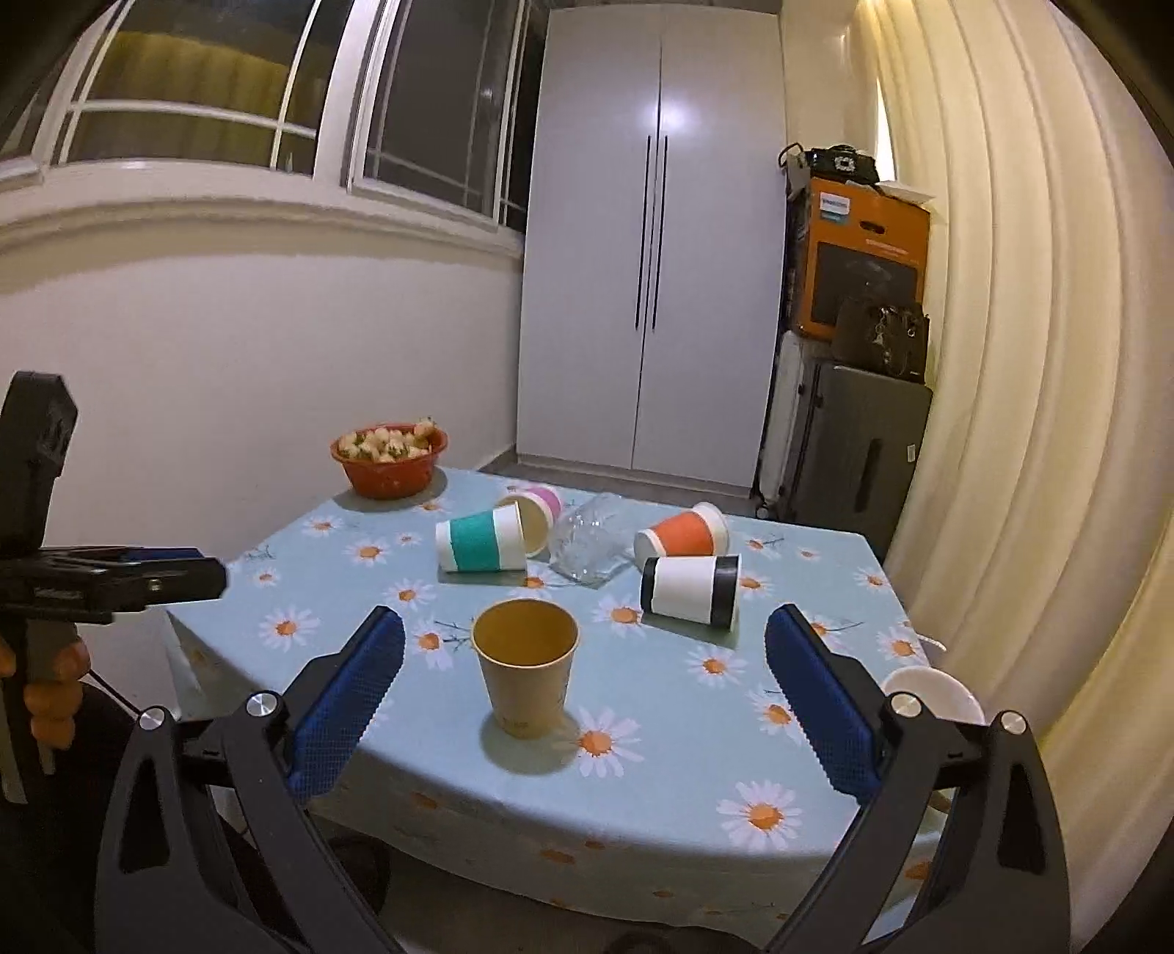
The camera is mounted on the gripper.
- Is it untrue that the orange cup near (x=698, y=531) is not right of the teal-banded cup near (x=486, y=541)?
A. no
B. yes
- B. yes
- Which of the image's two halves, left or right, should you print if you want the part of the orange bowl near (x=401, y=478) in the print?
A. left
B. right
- A. left
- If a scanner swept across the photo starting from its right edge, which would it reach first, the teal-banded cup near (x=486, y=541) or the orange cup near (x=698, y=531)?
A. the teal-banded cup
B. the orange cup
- B. the orange cup
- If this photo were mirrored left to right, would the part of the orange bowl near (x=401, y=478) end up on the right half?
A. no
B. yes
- B. yes
